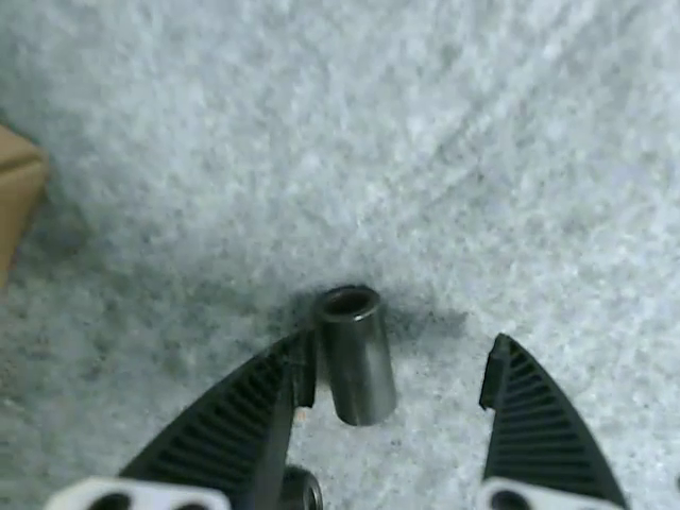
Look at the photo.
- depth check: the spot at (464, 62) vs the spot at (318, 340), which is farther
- the spot at (318, 340)
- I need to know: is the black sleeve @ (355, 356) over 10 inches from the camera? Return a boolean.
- false
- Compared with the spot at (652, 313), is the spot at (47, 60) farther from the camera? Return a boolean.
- false
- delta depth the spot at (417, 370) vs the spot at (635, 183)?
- 0.9 inches
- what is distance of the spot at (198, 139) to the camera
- 4.5 inches
